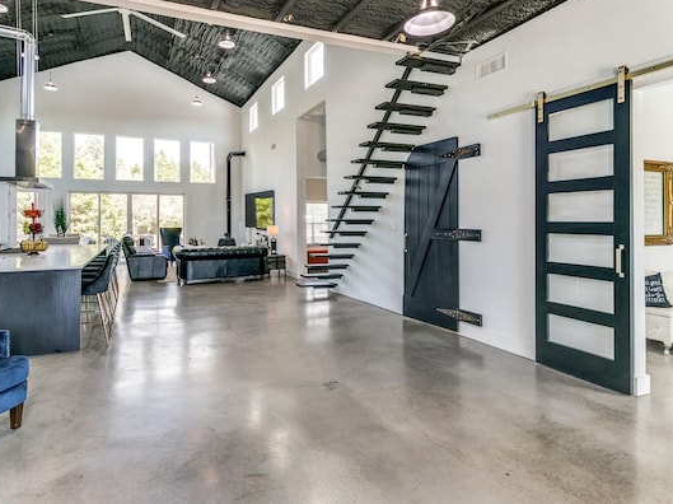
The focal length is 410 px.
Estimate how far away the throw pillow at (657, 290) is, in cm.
432.4
